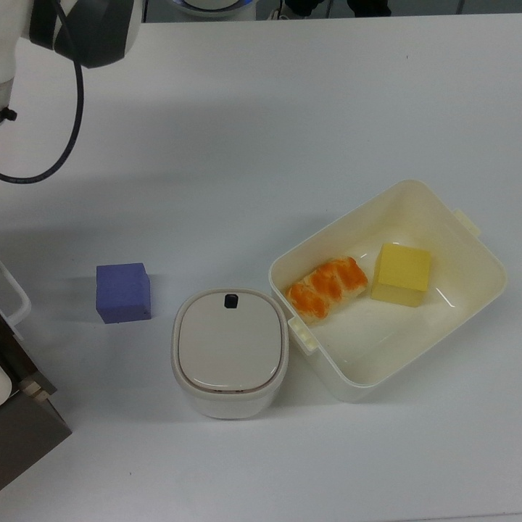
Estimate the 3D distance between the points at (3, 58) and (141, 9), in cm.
14.0
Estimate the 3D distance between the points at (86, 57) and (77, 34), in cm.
2.8
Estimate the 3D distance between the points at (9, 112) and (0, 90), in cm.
2.9
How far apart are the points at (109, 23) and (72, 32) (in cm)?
3.4
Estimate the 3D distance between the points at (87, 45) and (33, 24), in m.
0.049
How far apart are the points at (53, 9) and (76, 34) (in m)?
0.028
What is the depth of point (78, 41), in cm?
58.7
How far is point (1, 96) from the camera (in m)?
0.558
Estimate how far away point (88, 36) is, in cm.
58.2
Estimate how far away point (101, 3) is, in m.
0.571
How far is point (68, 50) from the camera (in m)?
0.601
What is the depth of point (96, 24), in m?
0.575
